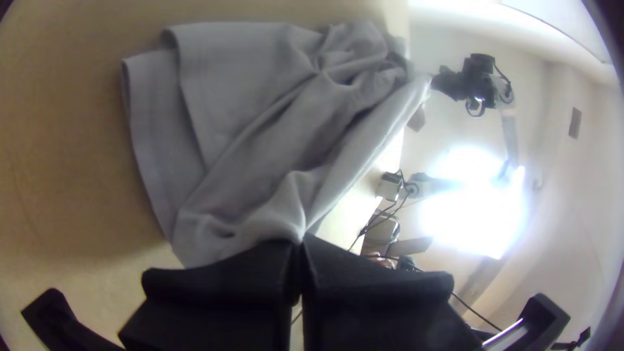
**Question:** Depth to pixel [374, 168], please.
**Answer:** Estimated at 534 millimeters.

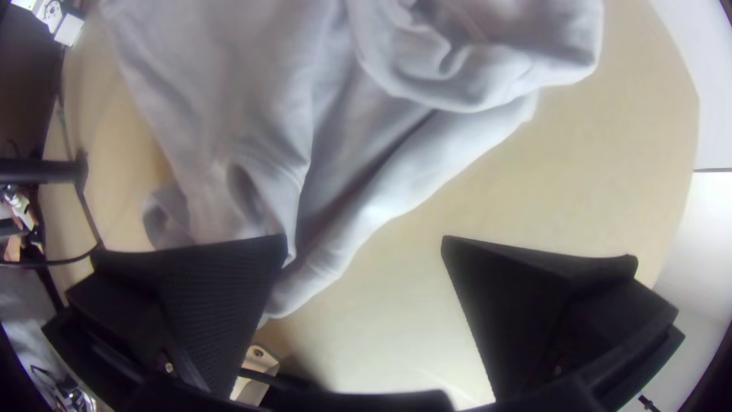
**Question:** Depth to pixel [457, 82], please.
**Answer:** Estimated at 113 millimeters.

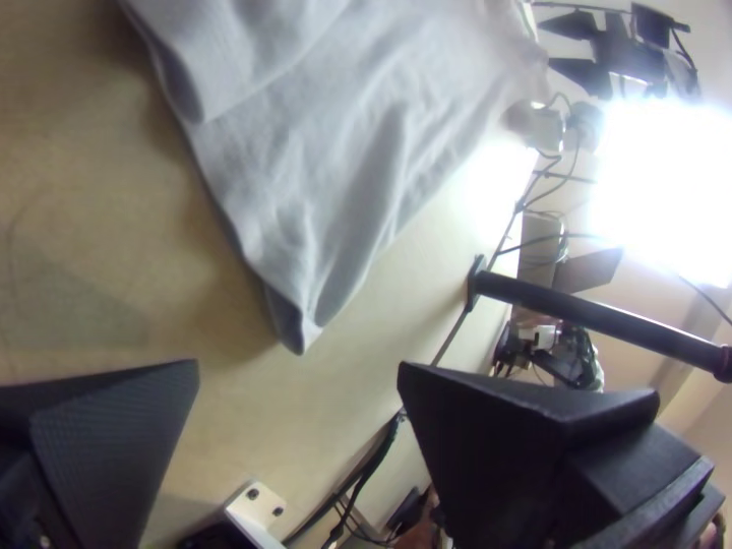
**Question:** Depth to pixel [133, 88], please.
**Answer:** Estimated at 76 millimeters.

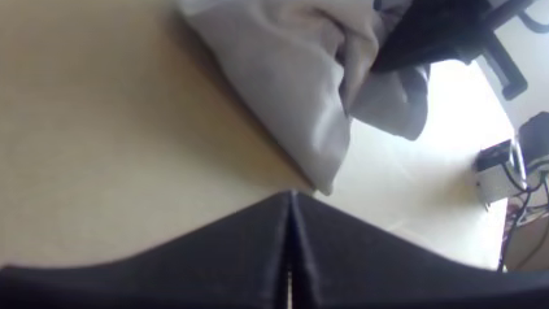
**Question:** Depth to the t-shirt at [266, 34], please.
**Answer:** Estimated at 307 millimeters.

